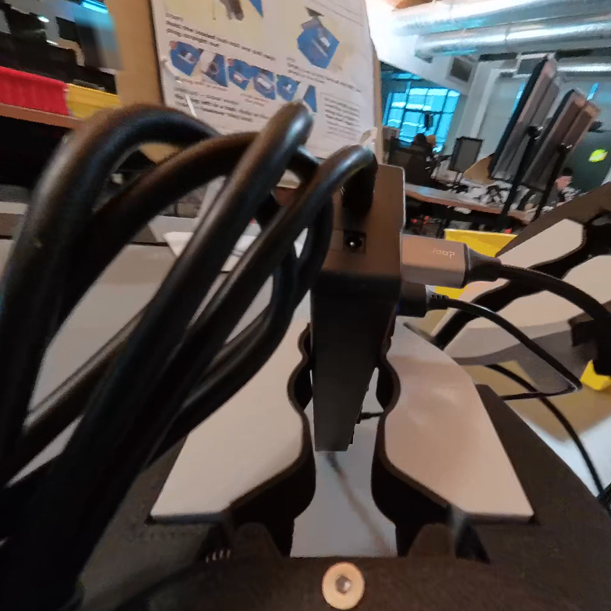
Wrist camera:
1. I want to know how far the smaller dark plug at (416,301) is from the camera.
Roughly 11.8 centimeters from the viewpoint.
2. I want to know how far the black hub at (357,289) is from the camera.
Roughly 7.8 centimeters from the viewpoint.
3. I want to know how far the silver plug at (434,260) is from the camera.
Roughly 10.7 centimeters from the viewpoint.
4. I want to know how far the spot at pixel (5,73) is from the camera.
Roughly 143.4 centimeters from the viewpoint.
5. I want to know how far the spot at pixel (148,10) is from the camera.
Roughly 40.5 centimeters from the viewpoint.
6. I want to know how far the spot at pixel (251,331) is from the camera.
Roughly 6.5 centimeters from the viewpoint.
